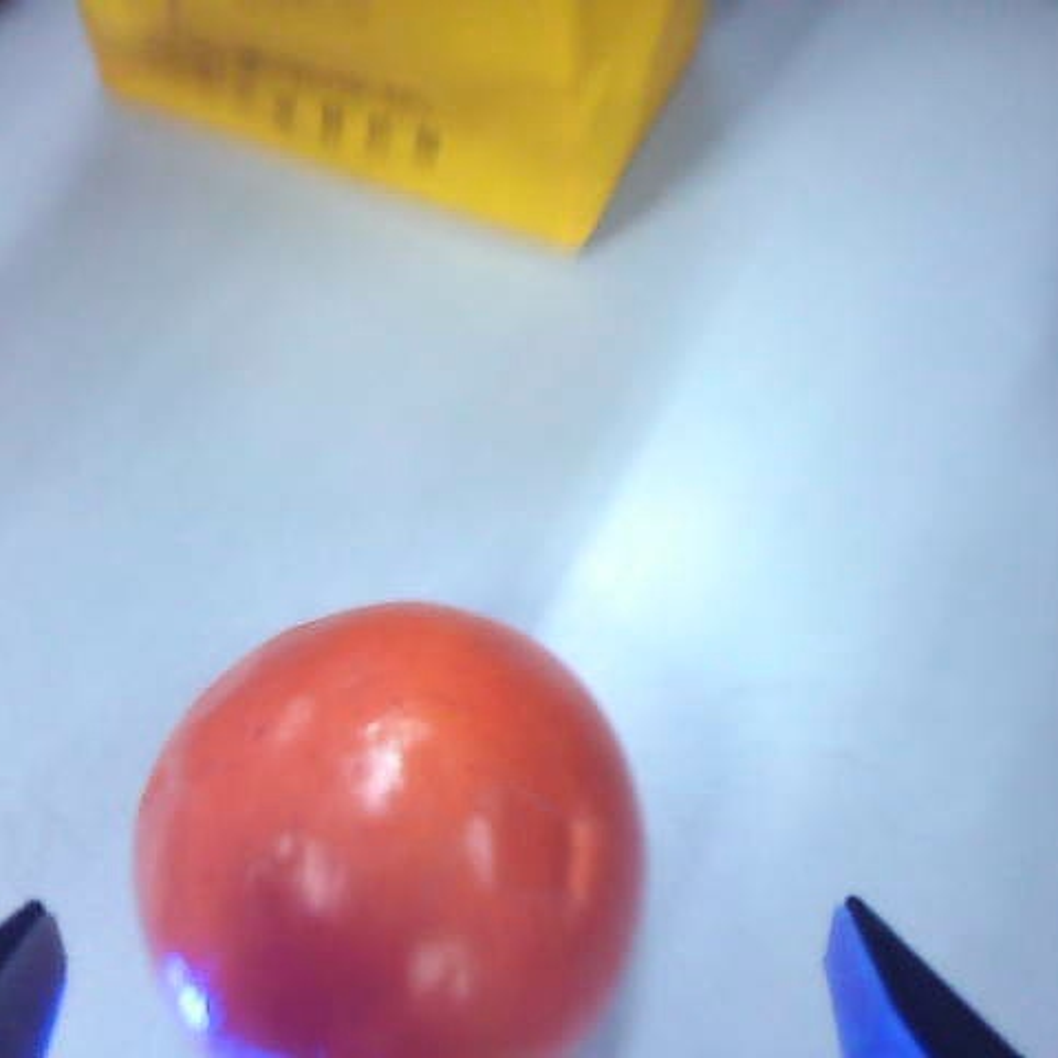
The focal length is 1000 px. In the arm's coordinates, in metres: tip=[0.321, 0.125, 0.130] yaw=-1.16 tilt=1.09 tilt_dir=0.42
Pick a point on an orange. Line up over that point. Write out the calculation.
Orange: pixel (391, 838)
Where the gripper would land: (480, 977)
Error right in the image ≈ -0.013 m
Error up in the image ≈ 0.016 m
Image right, in the arm's axes = (cos(yaw), sin(yaw)) = (cos(-1.16), sin(-1.16)) = (0.399, -0.917)
Image up, in the arm's axes = (-sin(yaw), cos(yaw)) = (0.917, 0.399)
Move = error right × image right + error up × image up = -0.013 × (0.399, -0.917) + 0.016 × (0.917, 0.399) = (0.009, 0.018) m
New position = tip + move = (0.321, 0.125) + (0.009, 0.018) = (0.330, 0.143) m
Length of the move = √(0.009² + 0.018²) = 0.02012 m
Lined up before the move (within 0.02 m)? 0.02012 ≥ 0.02, so no
